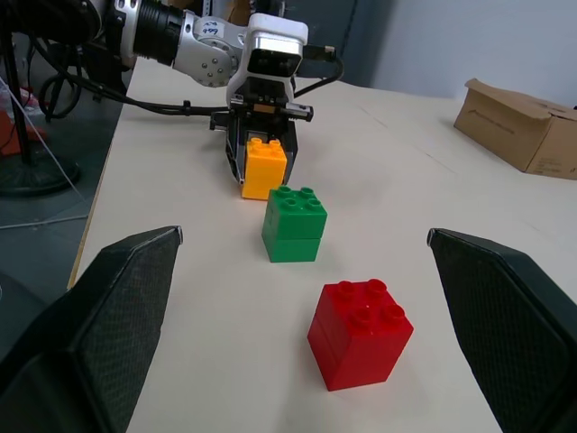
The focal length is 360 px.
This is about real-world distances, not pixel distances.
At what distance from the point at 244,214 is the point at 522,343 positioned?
0.716ft

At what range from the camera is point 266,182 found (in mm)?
280

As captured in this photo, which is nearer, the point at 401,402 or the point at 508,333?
the point at 508,333

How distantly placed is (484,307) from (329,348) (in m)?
0.09

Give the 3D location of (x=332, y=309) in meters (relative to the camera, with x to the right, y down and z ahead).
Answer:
(0.020, 0.041, 0.155)

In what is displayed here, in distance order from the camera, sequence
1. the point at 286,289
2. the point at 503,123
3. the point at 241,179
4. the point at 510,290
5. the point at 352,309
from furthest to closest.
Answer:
the point at 503,123 → the point at 241,179 → the point at 286,289 → the point at 352,309 → the point at 510,290

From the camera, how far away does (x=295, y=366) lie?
164 millimetres

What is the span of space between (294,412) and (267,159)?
0.576 feet

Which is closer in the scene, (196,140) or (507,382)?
(507,382)

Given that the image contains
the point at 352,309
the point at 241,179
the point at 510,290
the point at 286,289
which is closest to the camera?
the point at 510,290

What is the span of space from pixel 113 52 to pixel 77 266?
0.24 m

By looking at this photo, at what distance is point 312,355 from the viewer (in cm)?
17.1

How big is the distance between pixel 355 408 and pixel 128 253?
0.12 meters

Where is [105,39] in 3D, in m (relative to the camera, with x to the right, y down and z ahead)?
(-0.164, -0.160, 0.323)

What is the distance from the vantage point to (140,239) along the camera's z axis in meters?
0.08

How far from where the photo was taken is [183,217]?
24.9 cm

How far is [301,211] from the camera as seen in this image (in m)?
0.22

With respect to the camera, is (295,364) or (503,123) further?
(503,123)

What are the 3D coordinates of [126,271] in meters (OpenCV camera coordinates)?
(-0.031, 0.011, 0.068)

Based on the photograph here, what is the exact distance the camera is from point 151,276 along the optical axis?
0.08 m

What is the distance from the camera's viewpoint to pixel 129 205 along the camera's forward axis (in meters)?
0.25

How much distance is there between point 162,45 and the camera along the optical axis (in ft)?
1.09

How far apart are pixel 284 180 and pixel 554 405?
244mm
